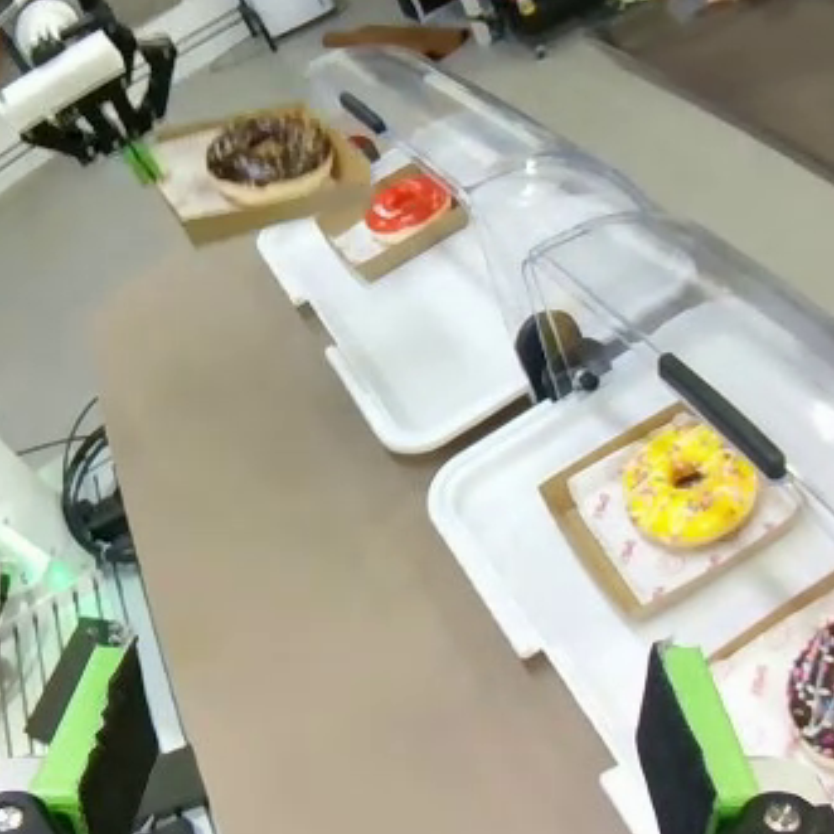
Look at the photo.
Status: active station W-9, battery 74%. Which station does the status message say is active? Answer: The active station is W-9.
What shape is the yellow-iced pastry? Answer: It is a round ring with a hole in the middle.
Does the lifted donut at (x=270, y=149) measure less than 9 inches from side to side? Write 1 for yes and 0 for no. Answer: 1
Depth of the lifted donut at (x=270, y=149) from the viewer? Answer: approximately 24.9 inches
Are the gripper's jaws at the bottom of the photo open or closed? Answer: The gripper's jaws are open.
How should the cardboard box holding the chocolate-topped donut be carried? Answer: Keep it level and grip it gently.
